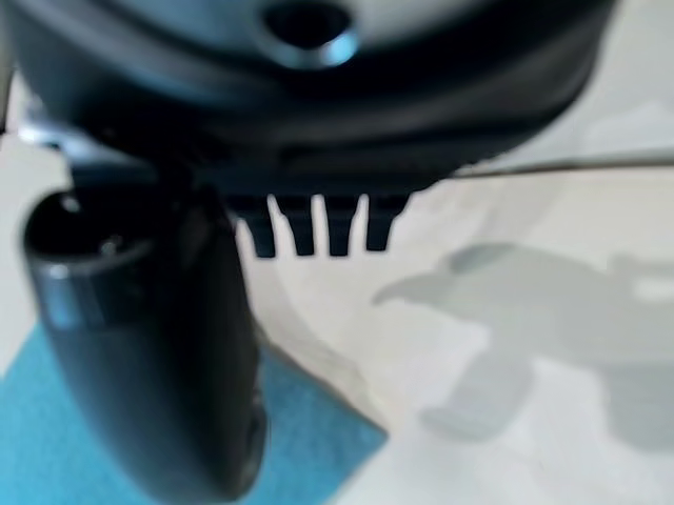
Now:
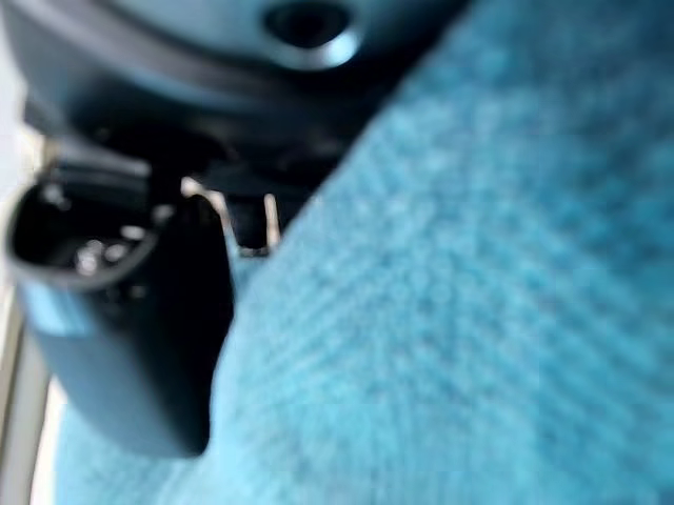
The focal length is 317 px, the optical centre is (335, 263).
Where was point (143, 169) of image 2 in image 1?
moved
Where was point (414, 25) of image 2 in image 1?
moved
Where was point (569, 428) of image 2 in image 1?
out of view
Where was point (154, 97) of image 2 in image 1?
on the gripper
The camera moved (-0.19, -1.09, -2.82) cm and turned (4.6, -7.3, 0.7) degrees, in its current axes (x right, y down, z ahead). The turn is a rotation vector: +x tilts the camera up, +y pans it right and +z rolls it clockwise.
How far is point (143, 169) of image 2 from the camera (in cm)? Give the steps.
Match in image 1: it moved, so can't triangulate
Depth ~ 5.6 cm
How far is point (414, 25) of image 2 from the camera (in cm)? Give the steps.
Match in image 1: it moved, so can't triangulate
Depth ~ 4.3 cm
